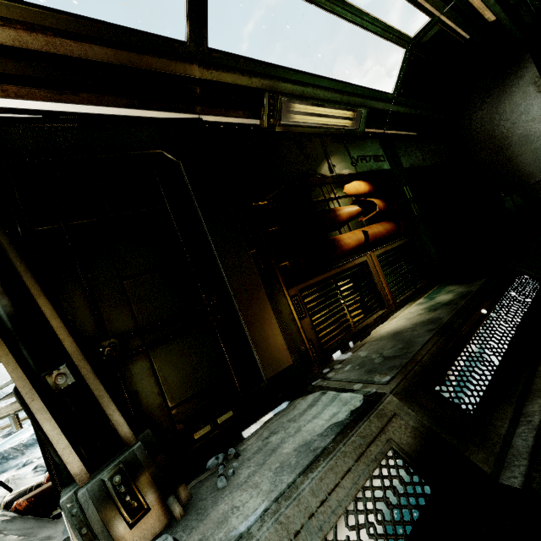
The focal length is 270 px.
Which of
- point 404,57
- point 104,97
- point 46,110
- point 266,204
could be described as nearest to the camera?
point 46,110

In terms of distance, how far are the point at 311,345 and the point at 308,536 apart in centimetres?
161

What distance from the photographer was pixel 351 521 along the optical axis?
2.42m

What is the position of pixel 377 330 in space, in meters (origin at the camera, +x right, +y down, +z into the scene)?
(1.26, 0.71, 3.20)

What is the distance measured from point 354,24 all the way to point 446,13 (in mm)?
1665

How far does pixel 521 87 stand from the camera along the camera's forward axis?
579 centimetres

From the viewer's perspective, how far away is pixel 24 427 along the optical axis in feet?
48.2

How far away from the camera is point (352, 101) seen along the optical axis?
393 cm

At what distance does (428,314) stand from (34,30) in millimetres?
4108

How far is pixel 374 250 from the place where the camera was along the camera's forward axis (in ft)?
12.2

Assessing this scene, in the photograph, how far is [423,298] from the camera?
3791mm

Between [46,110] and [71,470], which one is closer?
[71,470]

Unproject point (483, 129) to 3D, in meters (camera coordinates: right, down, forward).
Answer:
(5.07, -3.34, 6.42)

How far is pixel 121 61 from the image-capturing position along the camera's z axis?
2082mm

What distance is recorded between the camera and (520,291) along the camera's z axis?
128 inches

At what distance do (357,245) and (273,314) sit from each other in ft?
5.90

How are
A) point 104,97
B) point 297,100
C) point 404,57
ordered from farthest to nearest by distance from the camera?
point 404,57 → point 297,100 → point 104,97

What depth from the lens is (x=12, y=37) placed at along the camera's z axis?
170 centimetres

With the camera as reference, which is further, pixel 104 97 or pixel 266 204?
pixel 266 204

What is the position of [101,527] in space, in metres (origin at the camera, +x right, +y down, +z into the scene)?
(-0.79, 1.21, 1.27)

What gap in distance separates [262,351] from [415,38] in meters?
5.08

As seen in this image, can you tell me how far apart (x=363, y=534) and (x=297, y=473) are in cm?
183

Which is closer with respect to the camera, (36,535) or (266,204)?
(36,535)
